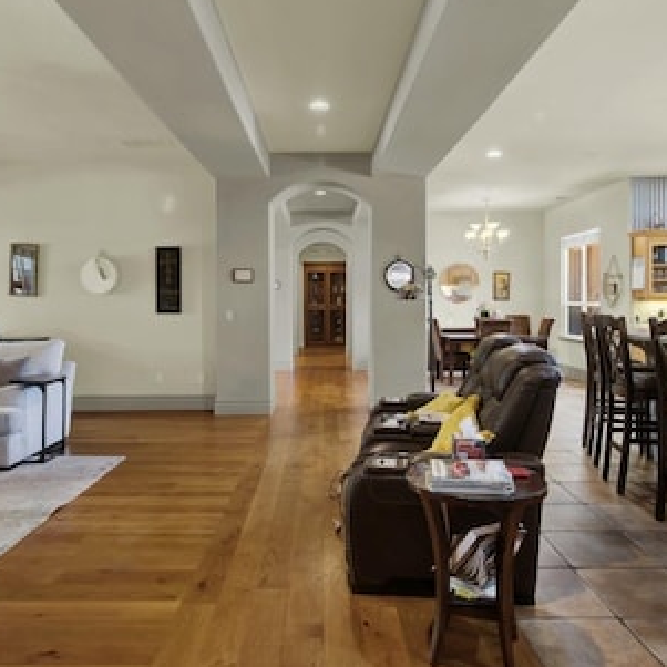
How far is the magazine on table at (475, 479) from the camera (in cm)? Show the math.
Edge pixels: (425, 476), (513, 477)
True size ≈ 30.7 cm
Size in the image = sqrt((513 - 425)^2 + (477 - 476)^2) = 88 px
Focal length ≈ 610 px
Depth = focal length * true size / size in the image = 610 * 30.7 / 88 = 212.8 cm
